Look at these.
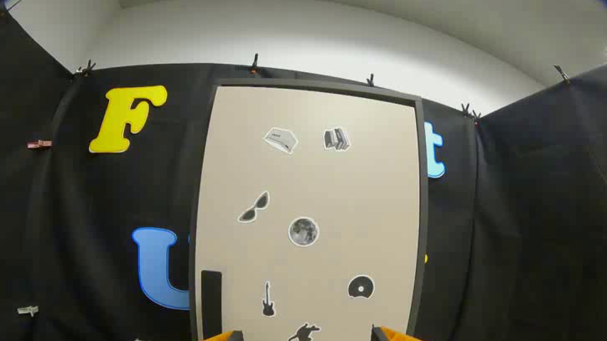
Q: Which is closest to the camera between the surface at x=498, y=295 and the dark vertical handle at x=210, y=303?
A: dark vertical handle at x=210, y=303
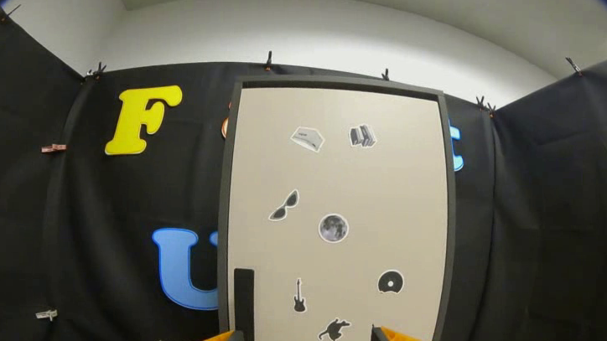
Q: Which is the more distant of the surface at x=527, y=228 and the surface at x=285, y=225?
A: surface at x=527, y=228
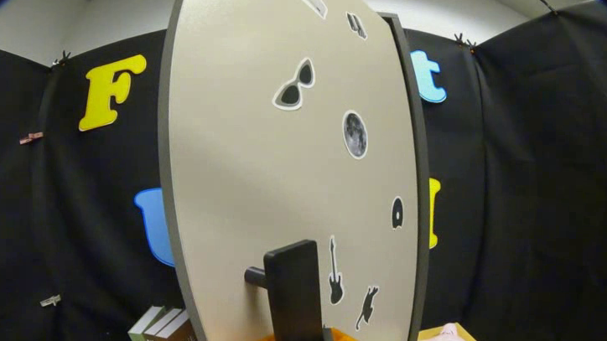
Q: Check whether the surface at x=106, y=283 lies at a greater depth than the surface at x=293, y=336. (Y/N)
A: Y
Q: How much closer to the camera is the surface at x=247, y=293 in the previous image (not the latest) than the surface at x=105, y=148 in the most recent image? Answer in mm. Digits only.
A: 295
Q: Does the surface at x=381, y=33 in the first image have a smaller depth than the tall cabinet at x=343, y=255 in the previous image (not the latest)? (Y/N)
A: N
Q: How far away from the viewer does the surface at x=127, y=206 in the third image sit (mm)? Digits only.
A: 652
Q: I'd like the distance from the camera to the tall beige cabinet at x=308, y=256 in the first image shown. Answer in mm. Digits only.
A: 382
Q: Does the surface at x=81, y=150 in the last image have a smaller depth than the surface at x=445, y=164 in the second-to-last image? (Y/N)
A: N
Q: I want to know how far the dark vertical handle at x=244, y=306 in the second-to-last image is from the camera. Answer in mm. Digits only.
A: 352
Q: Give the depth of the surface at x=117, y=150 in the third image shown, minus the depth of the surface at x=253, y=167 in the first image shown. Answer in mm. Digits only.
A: 250
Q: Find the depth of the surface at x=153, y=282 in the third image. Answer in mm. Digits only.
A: 634
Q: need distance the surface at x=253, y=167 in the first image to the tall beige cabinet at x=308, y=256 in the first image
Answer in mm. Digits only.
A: 174
